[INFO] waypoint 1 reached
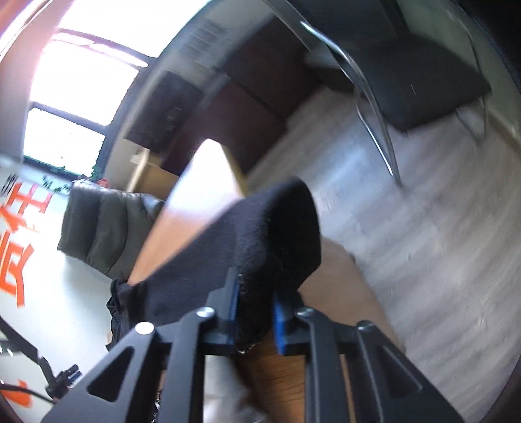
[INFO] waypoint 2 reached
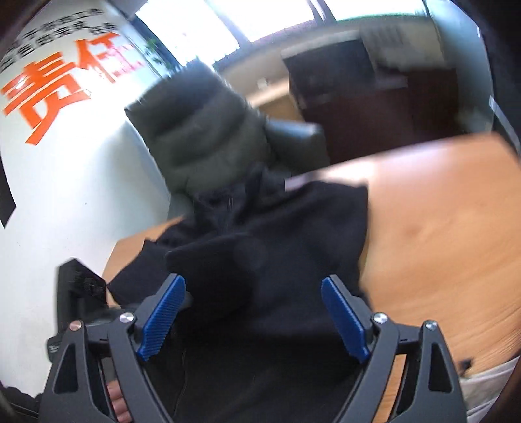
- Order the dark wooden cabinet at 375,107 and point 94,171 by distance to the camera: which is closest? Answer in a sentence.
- Pretty sure it's point 94,171.
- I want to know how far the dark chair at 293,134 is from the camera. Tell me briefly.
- Somewhere near 74.9 cm.
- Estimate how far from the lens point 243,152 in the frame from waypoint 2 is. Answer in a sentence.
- The camera is 95.2 cm from point 243,152 in the frame from waypoint 2.
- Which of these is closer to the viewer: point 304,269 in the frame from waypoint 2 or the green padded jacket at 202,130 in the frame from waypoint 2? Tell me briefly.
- Should be point 304,269 in the frame from waypoint 2.
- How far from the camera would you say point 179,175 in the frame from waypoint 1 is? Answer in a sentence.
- The depth is 123.8 cm.
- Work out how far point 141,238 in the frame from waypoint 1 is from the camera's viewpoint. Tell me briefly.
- Around 109.6 cm.
